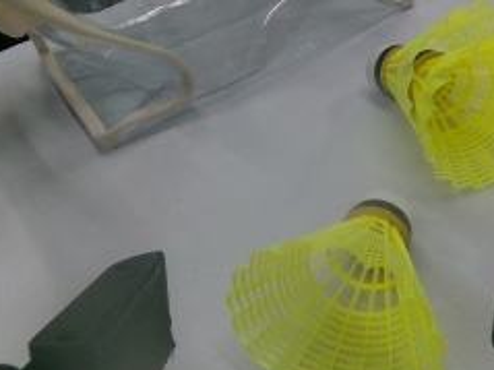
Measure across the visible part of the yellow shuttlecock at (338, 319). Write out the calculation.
Actual size ≈ 6.0 cm
Edges: (246, 346), (424, 294)
Size in pixels = √((424 − 246)² + (346 − 294)²) = 185 px
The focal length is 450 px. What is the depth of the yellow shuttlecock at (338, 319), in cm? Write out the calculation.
Distance = focal length × actual size / size in pixels = 450 × 6.0 / 185 = 14.6 cm
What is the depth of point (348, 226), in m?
0.145
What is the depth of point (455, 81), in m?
0.217
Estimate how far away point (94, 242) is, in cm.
22.5
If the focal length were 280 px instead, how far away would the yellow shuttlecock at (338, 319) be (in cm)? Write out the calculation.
Distance = focal length × actual size / size in pixels = 280 × 6.0 / 185 = 9.1 cm
